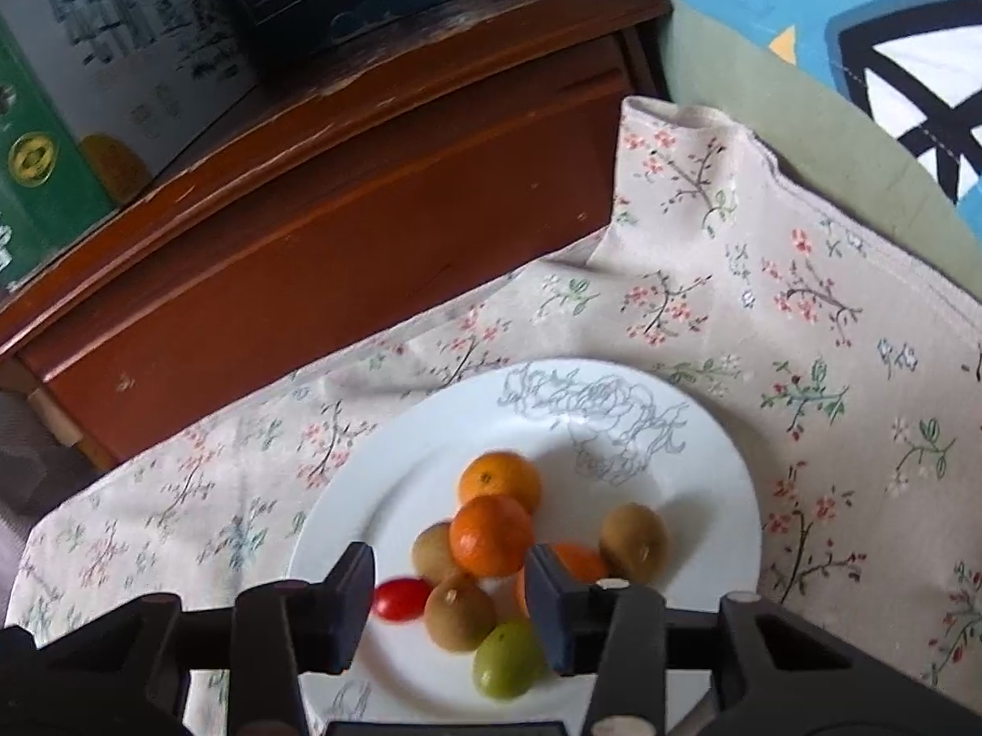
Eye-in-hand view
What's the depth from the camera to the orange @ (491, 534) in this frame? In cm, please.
21.6 centimetres
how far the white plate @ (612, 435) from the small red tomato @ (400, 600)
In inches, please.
4.6 inches
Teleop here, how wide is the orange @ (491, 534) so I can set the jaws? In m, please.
0.031 metres
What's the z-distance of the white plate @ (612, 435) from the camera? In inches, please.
10.4 inches
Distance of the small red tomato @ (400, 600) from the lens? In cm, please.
23.7 centimetres
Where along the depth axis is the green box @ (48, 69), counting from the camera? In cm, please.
23.7 centimetres
